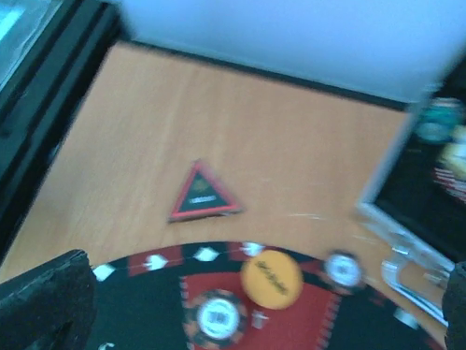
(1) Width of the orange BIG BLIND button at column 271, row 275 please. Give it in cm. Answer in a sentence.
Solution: The real width of the orange BIG BLIND button at column 271, row 275 is roughly 5.1 centimetres.
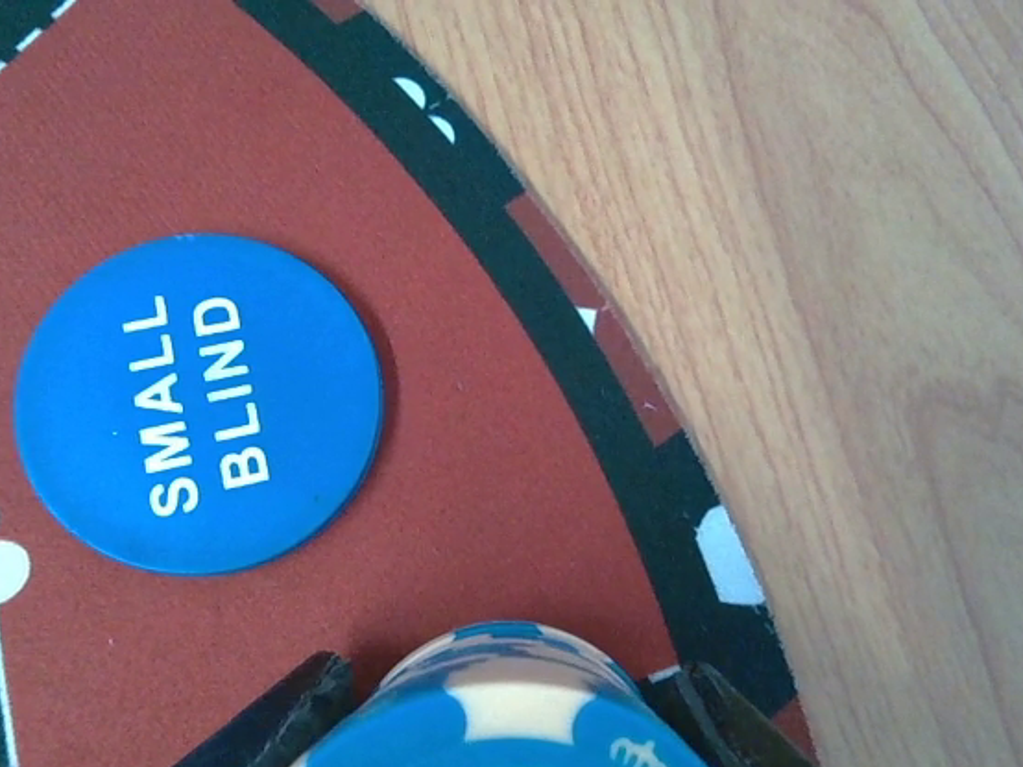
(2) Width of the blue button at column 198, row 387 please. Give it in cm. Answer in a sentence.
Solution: The real width of the blue button at column 198, row 387 is roughly 4.9 centimetres.
